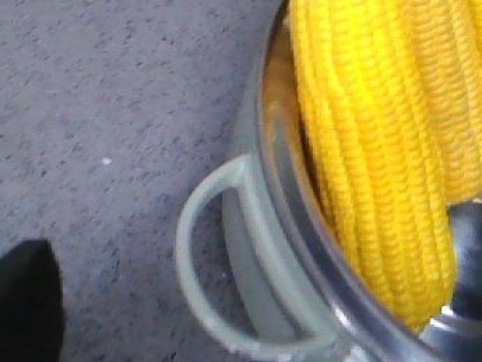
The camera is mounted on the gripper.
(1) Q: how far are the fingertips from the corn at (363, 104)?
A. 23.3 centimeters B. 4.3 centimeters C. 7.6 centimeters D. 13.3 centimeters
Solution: D.
